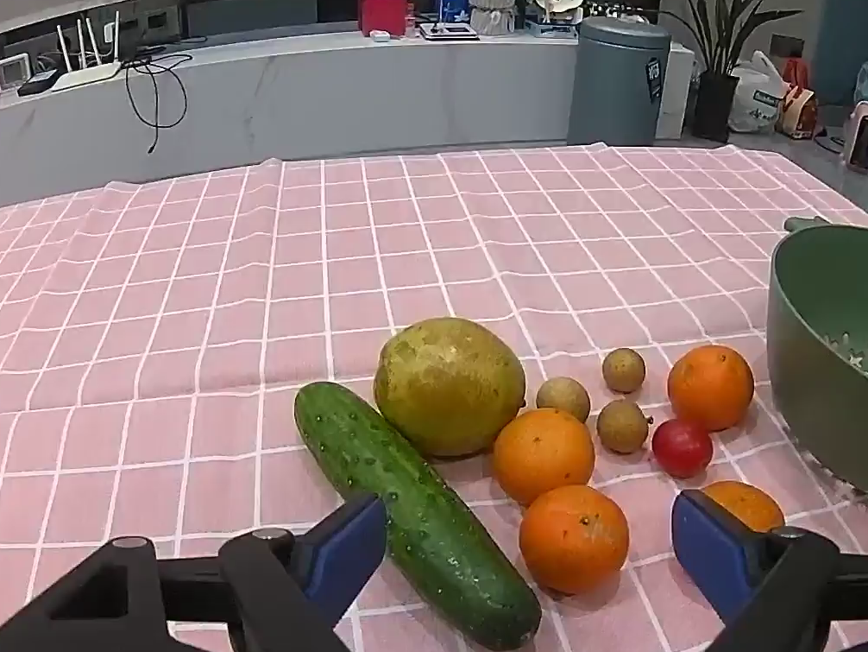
Out of the big yellow-green pomelo-looking fruit @ (x=450, y=386) and the shiny red cherry tomato @ (x=682, y=447), the wider one in real life is the big yellow-green pomelo-looking fruit.
To place the shiny red cherry tomato @ (x=682, y=447) at the big yellow-green pomelo-looking fruit @ (x=450, y=386), the robot would have to move it horizontally to the left in the image.
For the big yellow-green pomelo-looking fruit @ (x=450, y=386) versus the bumpy dark green cucumber in the camera frame, the vertical direction is up.
The shiny red cherry tomato @ (x=682, y=447), when compared with the bumpy dark green cucumber in the photo, sits on the right.
